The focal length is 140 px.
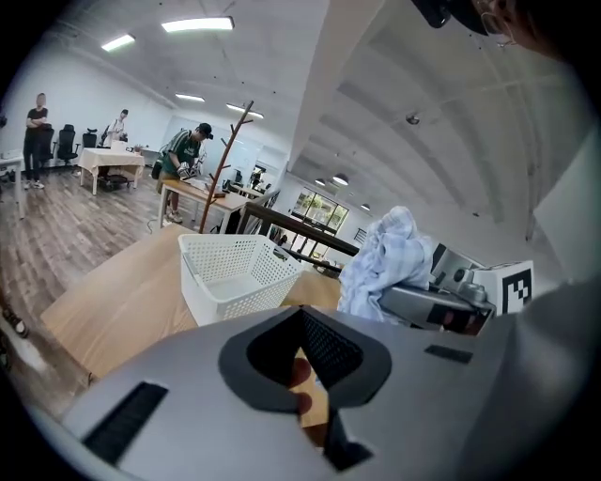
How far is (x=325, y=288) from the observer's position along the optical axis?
2.827ft

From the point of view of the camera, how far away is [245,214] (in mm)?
899

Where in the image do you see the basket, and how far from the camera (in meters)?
(231,277), 0.562 meters

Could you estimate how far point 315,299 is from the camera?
72.7 cm

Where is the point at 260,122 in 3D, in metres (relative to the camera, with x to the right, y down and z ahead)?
(-1.399, -4.007, 4.000)

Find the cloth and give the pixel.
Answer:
(389, 253)

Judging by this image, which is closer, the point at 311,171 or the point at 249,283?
the point at 249,283

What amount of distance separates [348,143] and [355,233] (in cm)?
403.6

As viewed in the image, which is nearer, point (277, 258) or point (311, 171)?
point (277, 258)

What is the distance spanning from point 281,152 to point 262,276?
527.1cm

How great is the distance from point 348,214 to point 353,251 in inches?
219.13

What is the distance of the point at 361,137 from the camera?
329.6 centimetres

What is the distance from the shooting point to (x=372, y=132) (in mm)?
2918

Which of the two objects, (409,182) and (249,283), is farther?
(409,182)

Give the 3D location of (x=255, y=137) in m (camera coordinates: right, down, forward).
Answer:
(-1.576, -3.520, 4.216)

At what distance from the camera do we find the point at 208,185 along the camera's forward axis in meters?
1.582

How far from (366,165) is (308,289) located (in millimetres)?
5116

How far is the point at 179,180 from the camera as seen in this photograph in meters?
1.486

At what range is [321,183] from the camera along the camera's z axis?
19.134 ft
